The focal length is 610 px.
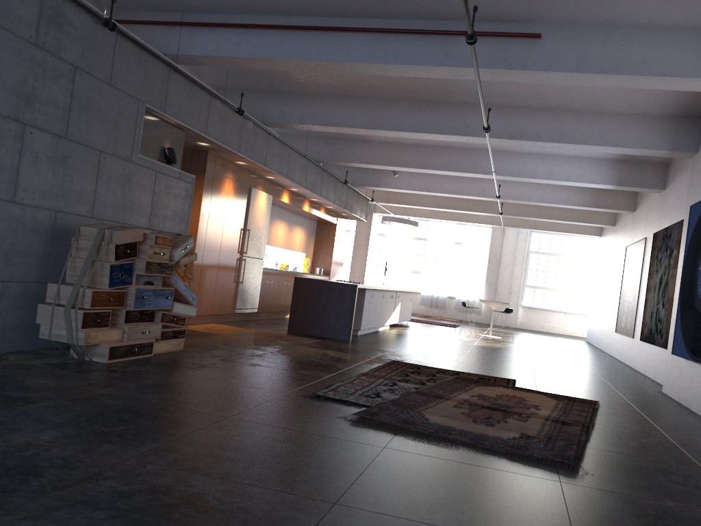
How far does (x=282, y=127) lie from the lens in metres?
10.4

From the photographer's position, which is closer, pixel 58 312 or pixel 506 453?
pixel 506 453

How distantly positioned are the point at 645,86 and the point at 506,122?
300cm

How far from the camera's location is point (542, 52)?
6357mm

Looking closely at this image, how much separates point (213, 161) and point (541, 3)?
5.56 meters

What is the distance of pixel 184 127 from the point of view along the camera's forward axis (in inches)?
310

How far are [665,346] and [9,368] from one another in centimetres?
917

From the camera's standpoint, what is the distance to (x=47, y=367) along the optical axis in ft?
16.5

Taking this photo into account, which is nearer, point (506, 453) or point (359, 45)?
point (506, 453)

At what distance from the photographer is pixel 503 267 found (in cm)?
2307

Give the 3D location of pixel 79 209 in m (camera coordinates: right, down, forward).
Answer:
(-2.98, -0.67, 6.10)

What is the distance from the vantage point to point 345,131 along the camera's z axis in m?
10.1

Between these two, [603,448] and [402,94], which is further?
[402,94]

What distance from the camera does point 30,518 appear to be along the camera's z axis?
2.30 m

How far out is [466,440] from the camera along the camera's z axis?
4349 mm

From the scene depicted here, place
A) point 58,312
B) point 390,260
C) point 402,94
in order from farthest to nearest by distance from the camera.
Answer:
point 390,260 > point 402,94 > point 58,312

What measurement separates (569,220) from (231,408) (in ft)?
48.3

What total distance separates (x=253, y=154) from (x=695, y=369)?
23.1 feet

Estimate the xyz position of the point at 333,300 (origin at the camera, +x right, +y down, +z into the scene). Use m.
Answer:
(-0.74, 0.41, 10.36)

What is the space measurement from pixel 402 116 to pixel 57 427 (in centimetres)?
740

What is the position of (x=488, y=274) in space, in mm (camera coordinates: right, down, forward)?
(4311, -49, 23308)

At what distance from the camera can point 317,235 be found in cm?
1626

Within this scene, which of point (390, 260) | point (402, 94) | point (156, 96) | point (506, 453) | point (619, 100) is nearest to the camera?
point (506, 453)
